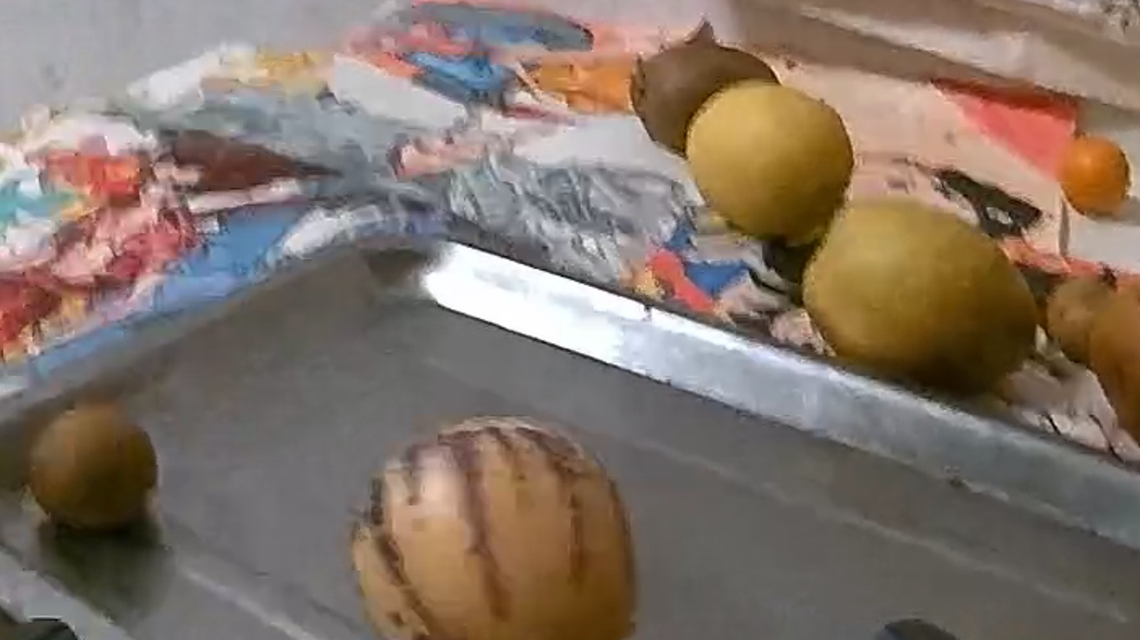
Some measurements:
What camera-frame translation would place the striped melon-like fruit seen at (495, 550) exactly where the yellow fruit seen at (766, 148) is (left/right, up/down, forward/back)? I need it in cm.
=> 9.9 to the right / 10.3 up / 21.4 forward
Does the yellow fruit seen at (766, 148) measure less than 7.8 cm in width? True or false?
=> true
